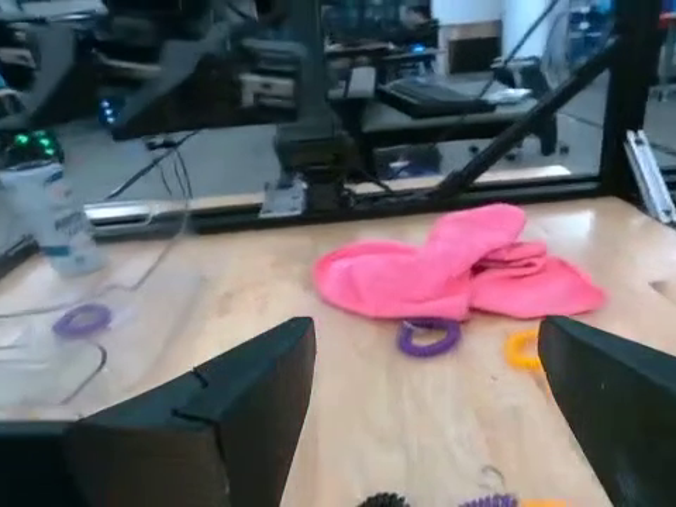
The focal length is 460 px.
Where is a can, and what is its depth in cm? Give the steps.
Pixel: (38, 190)
Endpoints: (25, 162), (81, 274)
Size in pixels = √((81 - 25)² + (274 - 162)²) = 125 px
True size ≈ 13.2 cm
Depth = focal length · true size / size in pixels = 460 · 13.2 / 125 = 48.6 cm
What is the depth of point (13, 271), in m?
0.562
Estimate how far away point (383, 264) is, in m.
0.436
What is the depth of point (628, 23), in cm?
53.3
